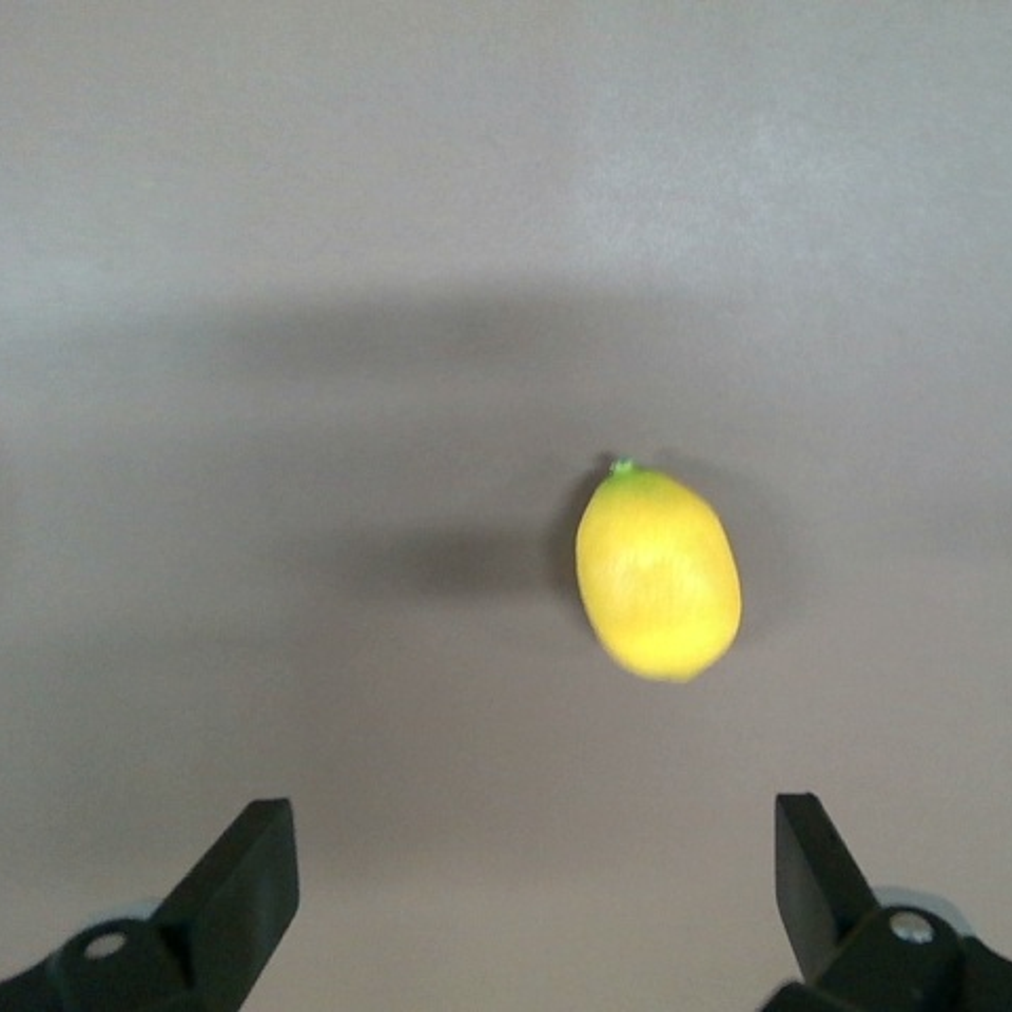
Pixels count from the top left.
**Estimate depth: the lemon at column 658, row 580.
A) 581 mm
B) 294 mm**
B) 294 mm

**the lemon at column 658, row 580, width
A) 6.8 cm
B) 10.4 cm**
A) 6.8 cm

